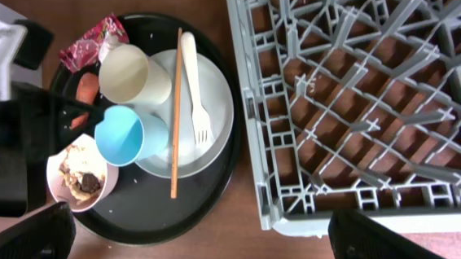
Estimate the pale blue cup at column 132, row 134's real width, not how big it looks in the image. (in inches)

I'd say 3.6 in.

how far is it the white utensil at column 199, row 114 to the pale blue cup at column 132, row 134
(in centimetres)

About 9.9 cm apart.

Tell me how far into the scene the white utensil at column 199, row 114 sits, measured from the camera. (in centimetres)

The depth is 38.8 cm.

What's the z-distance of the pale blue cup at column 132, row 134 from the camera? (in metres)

It's roughly 0.365 m from the lens.

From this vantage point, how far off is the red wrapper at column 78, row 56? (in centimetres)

It's roughly 46.3 cm from the lens.

